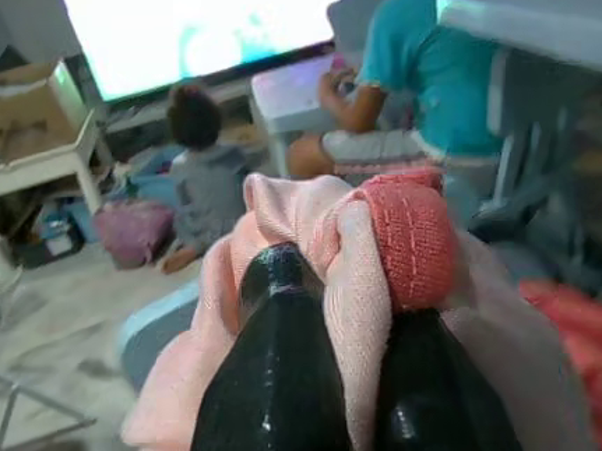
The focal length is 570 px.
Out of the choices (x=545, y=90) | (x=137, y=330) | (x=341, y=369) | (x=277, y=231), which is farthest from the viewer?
(x=545, y=90)

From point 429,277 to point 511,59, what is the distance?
2.978 feet

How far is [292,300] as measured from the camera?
70mm

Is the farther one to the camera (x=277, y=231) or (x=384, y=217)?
(x=277, y=231)

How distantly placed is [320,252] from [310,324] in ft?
0.057

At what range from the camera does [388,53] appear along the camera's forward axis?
1.054m

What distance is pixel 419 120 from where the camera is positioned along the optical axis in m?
1.097

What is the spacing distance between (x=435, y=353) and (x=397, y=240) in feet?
0.047

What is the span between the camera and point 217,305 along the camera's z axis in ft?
0.377

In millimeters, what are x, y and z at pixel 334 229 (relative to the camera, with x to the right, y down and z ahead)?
(5, 1, 80)

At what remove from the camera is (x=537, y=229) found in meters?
0.350

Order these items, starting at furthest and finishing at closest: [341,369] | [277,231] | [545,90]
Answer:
[545,90] → [277,231] → [341,369]

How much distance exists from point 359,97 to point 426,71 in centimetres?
13.6

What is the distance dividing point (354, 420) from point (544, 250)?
30.2 cm

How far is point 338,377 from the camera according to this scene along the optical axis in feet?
0.202

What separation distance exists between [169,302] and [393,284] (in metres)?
0.411

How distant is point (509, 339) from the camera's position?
3.14 inches

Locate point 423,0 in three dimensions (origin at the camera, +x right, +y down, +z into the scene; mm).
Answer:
(223, -408, 1034)

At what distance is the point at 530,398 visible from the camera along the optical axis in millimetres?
80

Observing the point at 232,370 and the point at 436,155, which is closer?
the point at 232,370

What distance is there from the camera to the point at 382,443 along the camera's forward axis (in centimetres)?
5.9

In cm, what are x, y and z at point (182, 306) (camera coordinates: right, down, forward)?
(-9.5, 6.5, 45.0)

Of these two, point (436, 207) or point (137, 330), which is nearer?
point (436, 207)
